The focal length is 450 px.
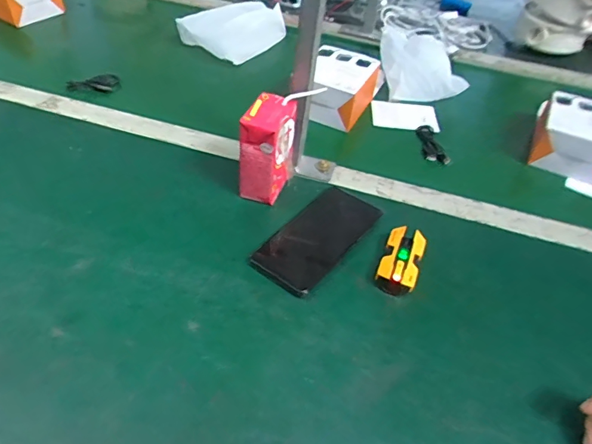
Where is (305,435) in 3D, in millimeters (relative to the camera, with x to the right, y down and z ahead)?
(7, 169, 357)

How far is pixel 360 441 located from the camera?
354 millimetres

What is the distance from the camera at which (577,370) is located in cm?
42.0

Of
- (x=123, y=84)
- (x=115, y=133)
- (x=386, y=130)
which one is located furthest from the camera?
(x=123, y=84)

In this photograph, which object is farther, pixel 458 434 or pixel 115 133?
pixel 115 133

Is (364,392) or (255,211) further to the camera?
(255,211)

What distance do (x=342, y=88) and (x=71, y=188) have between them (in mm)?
380

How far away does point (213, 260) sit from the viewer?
484 millimetres

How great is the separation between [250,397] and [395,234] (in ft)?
0.749

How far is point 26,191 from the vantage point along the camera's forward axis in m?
0.529

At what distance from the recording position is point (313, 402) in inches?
14.75

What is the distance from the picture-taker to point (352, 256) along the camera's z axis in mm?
488

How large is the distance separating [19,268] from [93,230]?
0.078 meters

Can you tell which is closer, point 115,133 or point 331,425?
point 331,425

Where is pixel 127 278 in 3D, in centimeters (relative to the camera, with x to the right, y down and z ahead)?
(-16.8, 5.6, 45.0)

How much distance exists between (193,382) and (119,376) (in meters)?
0.061

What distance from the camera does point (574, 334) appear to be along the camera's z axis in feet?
1.473

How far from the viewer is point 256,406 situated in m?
0.372

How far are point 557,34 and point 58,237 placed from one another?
926 mm

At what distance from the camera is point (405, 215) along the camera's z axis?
533mm

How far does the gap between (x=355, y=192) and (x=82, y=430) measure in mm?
374

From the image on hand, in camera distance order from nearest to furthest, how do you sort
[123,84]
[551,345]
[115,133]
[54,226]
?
1. [551,345]
2. [54,226]
3. [115,133]
4. [123,84]

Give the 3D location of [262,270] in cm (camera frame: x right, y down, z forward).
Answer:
(-3.4, 4.9, 46.0)
